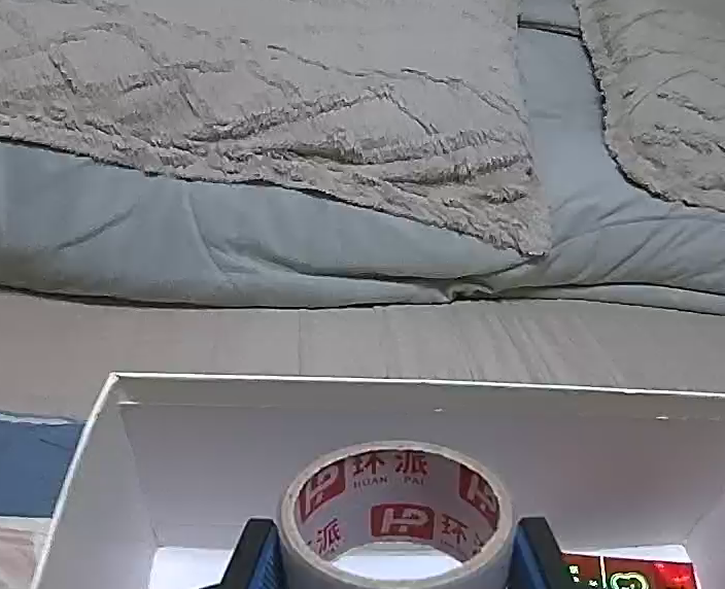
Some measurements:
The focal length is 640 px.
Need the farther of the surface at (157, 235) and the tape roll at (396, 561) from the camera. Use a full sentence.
For the surface at (157, 235) versus the tape roll at (396, 561), the deeper object is the surface at (157, 235).
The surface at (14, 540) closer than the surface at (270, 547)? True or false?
False.
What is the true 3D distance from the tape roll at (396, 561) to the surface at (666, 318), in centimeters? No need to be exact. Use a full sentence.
Measured in 3D, the distance from the tape roll at (396, 561) to the surface at (666, 318) is 43 cm.
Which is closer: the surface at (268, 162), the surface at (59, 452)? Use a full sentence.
Looking at the surface at (268, 162) and the surface at (59, 452), what sits nearer the lens is the surface at (59, 452).
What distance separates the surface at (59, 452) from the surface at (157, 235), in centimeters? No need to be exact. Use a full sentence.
The real-world distance between the surface at (59, 452) and the surface at (157, 235) is approximately 23 cm.
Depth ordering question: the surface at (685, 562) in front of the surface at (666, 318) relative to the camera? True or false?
True.
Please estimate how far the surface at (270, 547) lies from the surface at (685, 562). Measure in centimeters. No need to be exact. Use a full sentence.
The segment joining the surface at (270, 547) and the surface at (685, 562) has a length of 27 cm.
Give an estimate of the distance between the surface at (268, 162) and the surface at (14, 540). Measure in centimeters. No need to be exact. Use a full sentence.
From the surface at (268, 162) to the surface at (14, 540) it is 38 cm.
